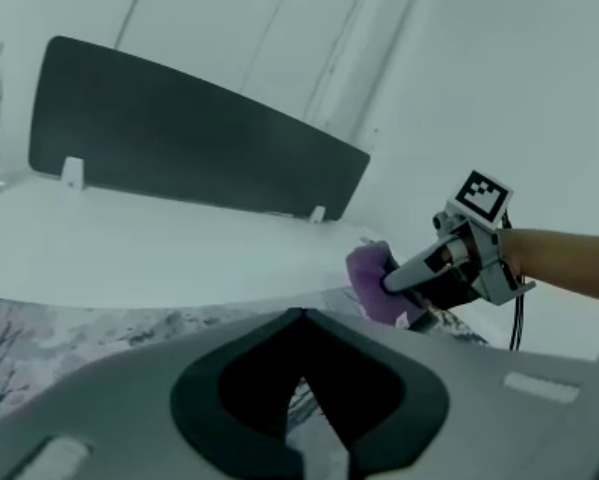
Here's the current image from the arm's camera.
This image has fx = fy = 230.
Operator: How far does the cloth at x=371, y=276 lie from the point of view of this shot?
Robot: 10.9 in
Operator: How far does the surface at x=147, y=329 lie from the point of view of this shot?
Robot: 8.2 in
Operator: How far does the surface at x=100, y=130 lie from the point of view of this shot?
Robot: 11.4 in
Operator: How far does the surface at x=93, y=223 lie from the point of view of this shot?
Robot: 11.0 in
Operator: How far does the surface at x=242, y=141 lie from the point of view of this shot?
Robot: 17.2 in
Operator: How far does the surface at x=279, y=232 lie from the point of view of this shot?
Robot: 21.1 in
